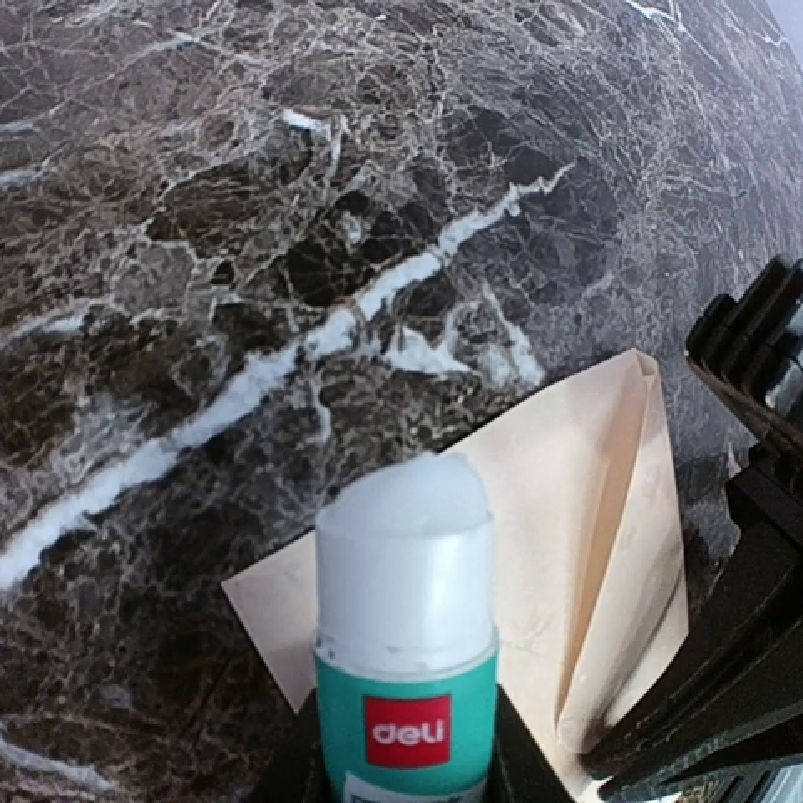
<question>Hey, how wide's the small white cap near (x=405, y=536)? I need it in centimeters. Number only.</question>
<answer>1.9</answer>
<question>Can you tell how far the small white cap near (x=405, y=536) is from the camera? I need it in centimeters. Number only.</question>
<answer>5.7</answer>
<question>what is distance of the Deli glue stick near (x=405, y=636) to the camera
I need it in centimeters. Number only.</question>
<answer>5.7</answer>
